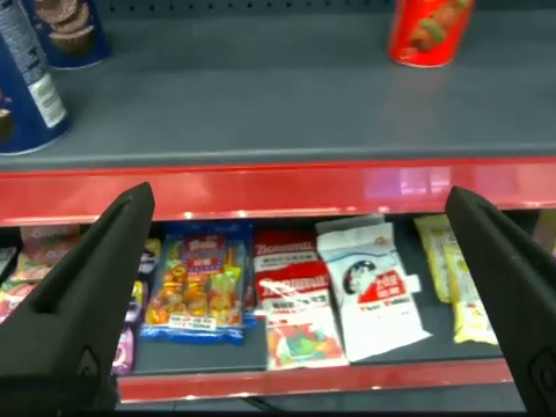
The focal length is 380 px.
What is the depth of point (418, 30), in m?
0.353
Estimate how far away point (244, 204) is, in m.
0.280
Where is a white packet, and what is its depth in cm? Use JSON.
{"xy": [381, 319], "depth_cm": 60.0}
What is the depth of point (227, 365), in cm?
57.1
